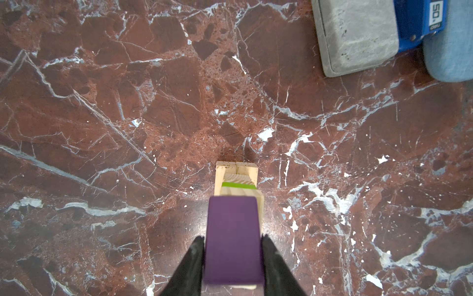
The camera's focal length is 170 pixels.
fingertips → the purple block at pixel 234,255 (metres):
0.013
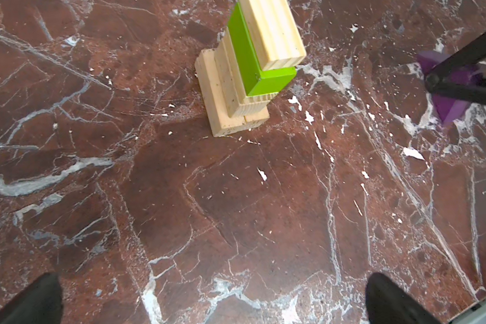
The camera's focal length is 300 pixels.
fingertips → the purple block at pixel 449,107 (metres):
0.241
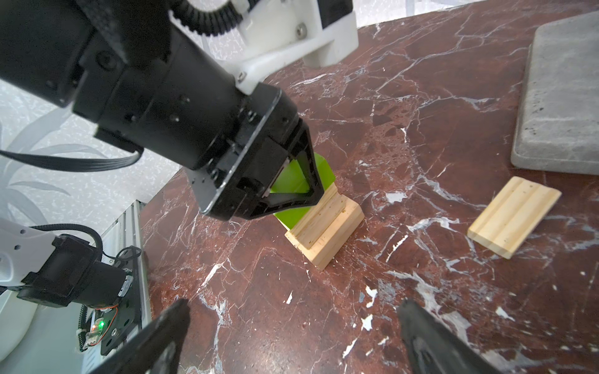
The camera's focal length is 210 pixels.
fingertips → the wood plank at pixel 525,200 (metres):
0.203
